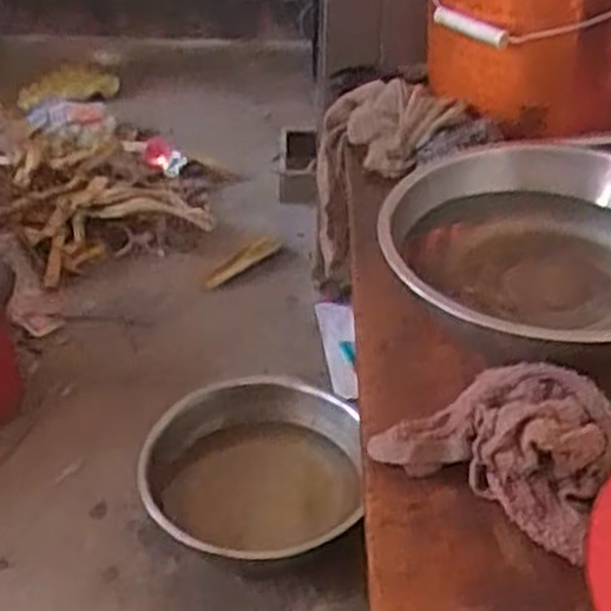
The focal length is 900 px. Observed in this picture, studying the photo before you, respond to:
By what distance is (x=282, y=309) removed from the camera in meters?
1.390

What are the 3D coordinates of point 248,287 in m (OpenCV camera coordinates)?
(-0.089, -0.029, 1.423)

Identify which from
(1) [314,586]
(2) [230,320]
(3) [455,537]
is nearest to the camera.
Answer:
(3) [455,537]

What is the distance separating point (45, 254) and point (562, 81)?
3.120ft

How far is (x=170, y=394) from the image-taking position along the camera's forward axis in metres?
1.232

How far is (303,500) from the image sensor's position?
117.5 centimetres

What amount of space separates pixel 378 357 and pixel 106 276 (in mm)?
910

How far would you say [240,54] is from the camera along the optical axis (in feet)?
4.949

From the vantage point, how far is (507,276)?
1.986ft

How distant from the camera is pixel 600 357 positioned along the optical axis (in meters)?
0.555

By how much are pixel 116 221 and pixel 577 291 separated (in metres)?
0.964

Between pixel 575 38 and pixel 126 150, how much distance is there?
3.118ft

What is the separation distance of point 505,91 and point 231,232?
0.817m

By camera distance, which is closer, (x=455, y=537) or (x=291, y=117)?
(x=455, y=537)

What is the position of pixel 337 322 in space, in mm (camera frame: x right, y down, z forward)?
(51, 26, 1381)

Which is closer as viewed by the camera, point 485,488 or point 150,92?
point 485,488

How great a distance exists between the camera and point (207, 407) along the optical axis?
1198 millimetres

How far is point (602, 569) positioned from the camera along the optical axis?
427 millimetres

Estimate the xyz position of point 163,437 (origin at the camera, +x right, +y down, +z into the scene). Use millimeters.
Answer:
(-174, 162, 1129)

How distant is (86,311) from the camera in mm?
1387

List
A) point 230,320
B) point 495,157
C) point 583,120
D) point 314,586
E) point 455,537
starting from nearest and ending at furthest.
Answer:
point 455,537
point 495,157
point 583,120
point 314,586
point 230,320

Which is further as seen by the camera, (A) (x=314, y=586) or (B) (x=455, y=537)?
(A) (x=314, y=586)

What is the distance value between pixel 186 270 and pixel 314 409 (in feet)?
1.258
